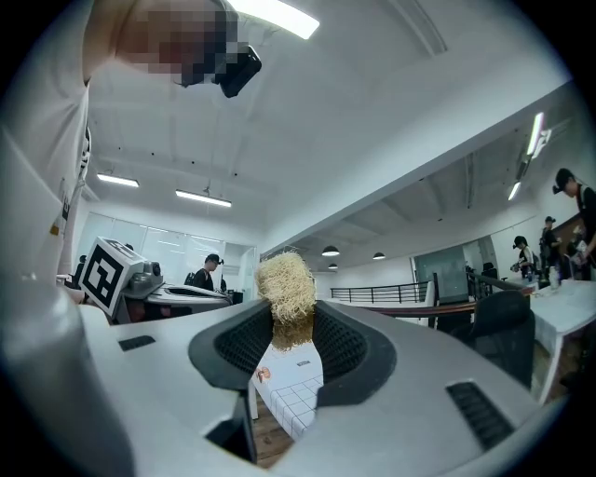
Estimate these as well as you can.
### Along the optical axis, what's the offset from the surface at (287, 110) to the surface at (187, 213)? Roughly is fine.
1.5 m

### Distance of the surface at (175, 263) from the lens? Roughly is fine.
3.1 m

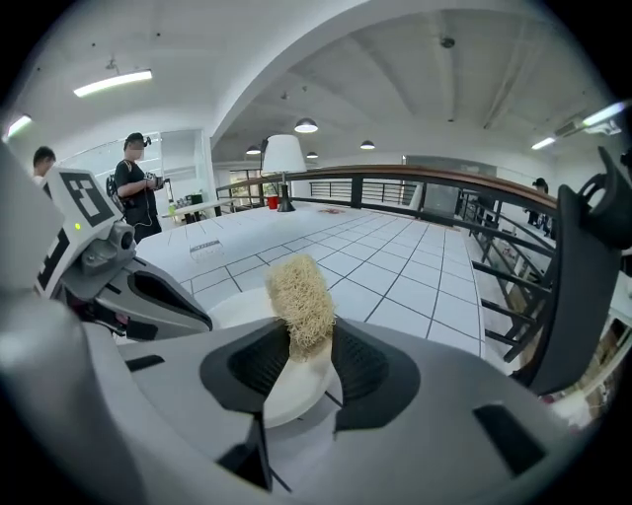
### Distance of the surface at (405, 261) from the lens? Roughly is fine.
0.3 m

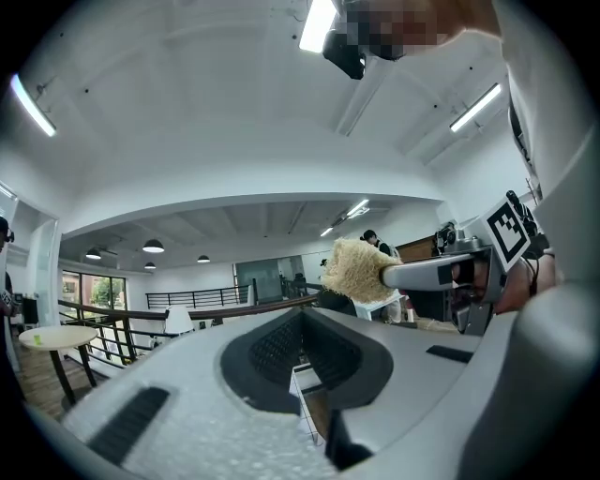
### Distance of the surface at (199, 237) from the lens? Roughly is fine.
5.8 m

